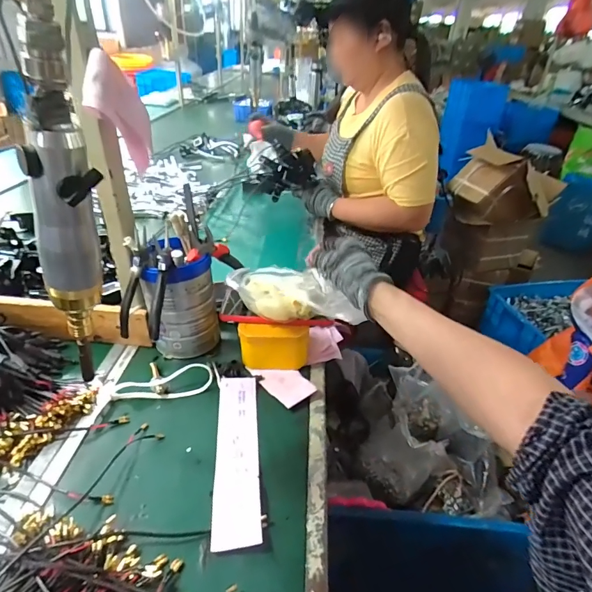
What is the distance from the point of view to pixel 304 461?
45.2 cm

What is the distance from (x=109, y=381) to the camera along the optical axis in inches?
20.90

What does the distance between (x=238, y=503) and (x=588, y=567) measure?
0.983ft

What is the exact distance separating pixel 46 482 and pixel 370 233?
3.066 feet

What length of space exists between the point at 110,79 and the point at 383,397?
0.72 metres

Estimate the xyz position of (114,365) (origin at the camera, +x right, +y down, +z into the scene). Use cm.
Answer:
(-26.4, 10.1, 56.6)

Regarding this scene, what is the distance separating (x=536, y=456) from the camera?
26.0 cm

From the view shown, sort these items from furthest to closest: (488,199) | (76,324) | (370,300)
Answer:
(488,199) > (370,300) > (76,324)

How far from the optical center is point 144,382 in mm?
520

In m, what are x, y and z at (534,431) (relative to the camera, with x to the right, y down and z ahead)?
(0.162, 0.092, 0.265)

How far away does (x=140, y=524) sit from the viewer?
38.3 centimetres

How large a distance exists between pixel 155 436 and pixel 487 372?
1.220 feet

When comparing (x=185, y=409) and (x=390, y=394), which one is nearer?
(x=185, y=409)

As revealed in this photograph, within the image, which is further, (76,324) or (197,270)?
(197,270)

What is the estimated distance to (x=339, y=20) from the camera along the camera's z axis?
0.97 m

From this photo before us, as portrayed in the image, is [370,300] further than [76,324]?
Yes

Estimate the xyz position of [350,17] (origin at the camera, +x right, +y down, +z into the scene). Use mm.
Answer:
(134, -681, 950)

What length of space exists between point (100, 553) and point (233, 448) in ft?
0.52

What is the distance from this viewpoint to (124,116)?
415 mm

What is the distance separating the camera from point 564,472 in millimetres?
235

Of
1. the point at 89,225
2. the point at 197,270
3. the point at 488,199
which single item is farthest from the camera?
the point at 488,199

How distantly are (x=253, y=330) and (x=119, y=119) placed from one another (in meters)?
0.30

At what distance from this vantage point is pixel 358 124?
3.447 feet
